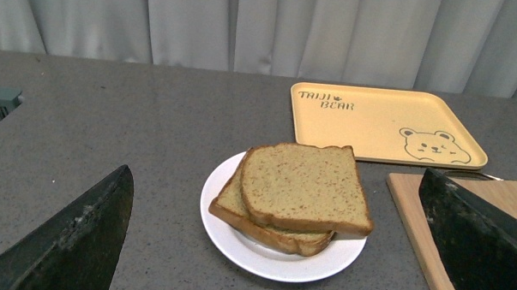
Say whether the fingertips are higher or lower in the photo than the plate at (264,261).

higher

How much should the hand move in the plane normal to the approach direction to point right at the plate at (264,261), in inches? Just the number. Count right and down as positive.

0.5, 9.5

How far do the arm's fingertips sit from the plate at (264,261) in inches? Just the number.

11.3

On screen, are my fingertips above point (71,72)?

no

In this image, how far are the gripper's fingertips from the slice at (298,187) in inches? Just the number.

11.7

